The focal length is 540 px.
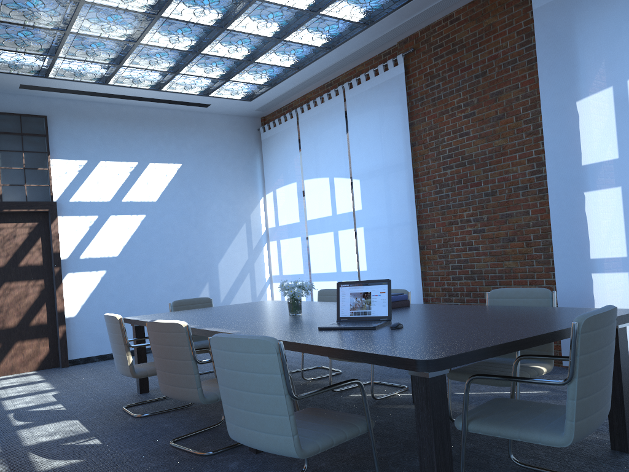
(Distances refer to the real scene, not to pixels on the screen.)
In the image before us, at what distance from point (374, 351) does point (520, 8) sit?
467cm

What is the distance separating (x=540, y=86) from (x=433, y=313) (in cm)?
291

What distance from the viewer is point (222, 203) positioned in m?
9.58

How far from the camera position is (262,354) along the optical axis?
2.45 m

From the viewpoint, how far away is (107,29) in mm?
6087

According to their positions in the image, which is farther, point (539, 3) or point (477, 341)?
point (539, 3)

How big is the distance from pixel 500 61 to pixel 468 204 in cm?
157

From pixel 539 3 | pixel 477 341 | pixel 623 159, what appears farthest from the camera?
pixel 539 3

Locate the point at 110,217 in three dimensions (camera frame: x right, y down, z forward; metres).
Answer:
(-3.19, -0.63, 8.50)

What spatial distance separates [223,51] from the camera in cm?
694

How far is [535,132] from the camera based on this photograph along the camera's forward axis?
5.52 meters

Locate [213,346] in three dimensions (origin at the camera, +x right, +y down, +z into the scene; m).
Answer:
(-0.51, 0.45, 2.72)

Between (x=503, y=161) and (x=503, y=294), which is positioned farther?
(x=503, y=161)

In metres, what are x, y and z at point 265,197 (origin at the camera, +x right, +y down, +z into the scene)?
(-0.92, -1.11, 10.08)

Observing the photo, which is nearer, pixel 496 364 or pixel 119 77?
pixel 496 364

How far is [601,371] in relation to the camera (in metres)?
2.45

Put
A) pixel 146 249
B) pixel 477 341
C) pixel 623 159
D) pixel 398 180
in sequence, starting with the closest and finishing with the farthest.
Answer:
pixel 477 341
pixel 623 159
pixel 398 180
pixel 146 249

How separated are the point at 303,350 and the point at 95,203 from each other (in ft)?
21.5

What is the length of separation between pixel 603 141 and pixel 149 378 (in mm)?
5485

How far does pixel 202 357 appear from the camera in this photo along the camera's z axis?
7.84 meters

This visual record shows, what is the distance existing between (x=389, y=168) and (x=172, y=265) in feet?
13.2

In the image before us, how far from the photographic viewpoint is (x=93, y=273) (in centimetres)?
831

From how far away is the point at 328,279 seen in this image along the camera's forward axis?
8498 mm
